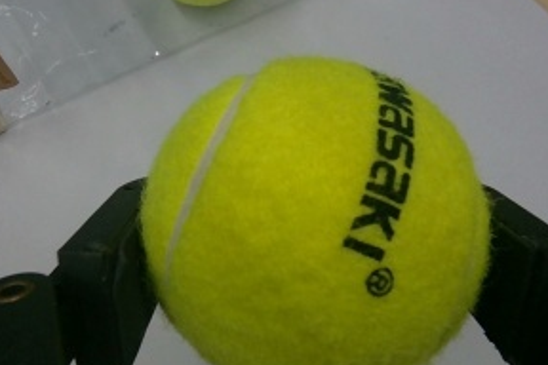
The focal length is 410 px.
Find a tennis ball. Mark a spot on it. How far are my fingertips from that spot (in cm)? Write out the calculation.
Where the fingertips would meet: pixel (300, 210), depth ~ 11.2 cm
Tennis ball: pixel (316, 211), depth ~ 6.0 cm
Ahead = object depth - fingertip depth = 6.0 - 11.2 = -5.2 cm
Right of the fingertips ~ -0.2 cm
Down from the fingertips ~ -0.4 cm
Straight-line distance = sqrt(ahead**2 + right**2 + down**2) = sqrt((-5.2)**2 + (-0.2)**2 + (-0.4)**2) = 5.2 cm
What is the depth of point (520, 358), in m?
0.074
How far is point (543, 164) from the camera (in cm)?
23.1
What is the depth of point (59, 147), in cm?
22.1
